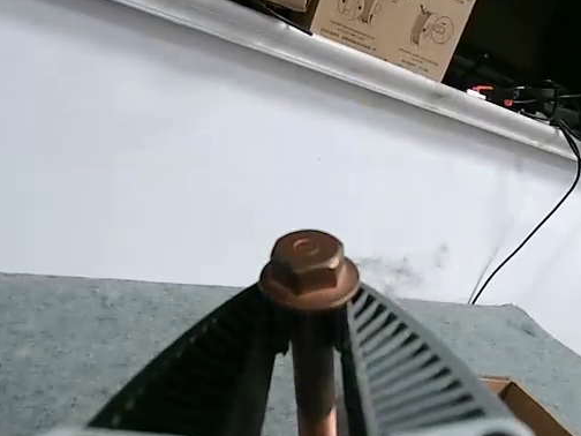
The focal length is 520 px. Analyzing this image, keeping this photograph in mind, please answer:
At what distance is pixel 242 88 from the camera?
61.1 centimetres

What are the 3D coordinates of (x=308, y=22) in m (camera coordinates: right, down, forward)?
(0.021, -0.224, 0.594)

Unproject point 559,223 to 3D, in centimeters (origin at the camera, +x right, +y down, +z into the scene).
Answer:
(48.0, 0.9, 91.2)

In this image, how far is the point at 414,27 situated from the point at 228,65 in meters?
0.241

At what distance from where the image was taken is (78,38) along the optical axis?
1.739 feet

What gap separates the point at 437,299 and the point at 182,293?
448 mm

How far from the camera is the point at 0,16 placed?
499 mm

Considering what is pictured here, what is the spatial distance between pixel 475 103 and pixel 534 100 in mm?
176

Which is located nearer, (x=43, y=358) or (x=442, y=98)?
(x=43, y=358)

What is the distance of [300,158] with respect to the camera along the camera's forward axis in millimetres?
674

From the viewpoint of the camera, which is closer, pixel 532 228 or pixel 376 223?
pixel 376 223

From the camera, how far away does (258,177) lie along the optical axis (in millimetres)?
660

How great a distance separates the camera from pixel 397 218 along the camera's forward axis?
77.4 centimetres

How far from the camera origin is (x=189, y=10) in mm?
536

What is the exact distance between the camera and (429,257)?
830 mm

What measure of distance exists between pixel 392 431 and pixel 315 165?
0.615m

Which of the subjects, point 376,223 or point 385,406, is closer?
point 385,406

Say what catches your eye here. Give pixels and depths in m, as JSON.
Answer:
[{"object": "copper bolt", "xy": [315, 347], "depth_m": 0.122}]
